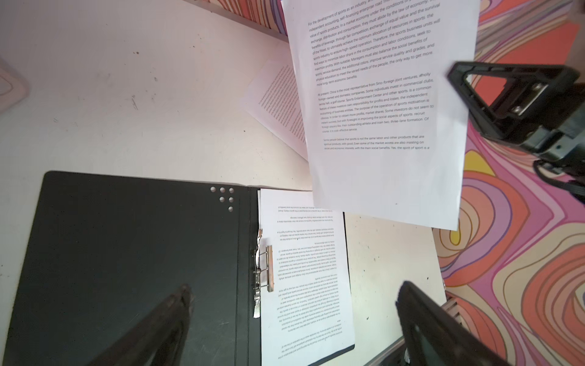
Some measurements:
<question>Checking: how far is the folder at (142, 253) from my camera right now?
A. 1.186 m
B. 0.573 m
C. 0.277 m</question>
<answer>C.</answer>
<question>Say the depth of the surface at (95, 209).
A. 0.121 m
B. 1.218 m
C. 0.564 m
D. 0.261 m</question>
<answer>D.</answer>
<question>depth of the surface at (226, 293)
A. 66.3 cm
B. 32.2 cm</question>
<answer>B.</answer>
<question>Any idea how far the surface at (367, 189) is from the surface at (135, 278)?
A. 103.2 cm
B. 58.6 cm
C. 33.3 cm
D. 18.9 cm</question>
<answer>C.</answer>
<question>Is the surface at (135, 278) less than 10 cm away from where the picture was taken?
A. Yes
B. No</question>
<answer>B.</answer>
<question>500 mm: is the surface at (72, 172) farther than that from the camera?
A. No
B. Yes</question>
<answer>A.</answer>
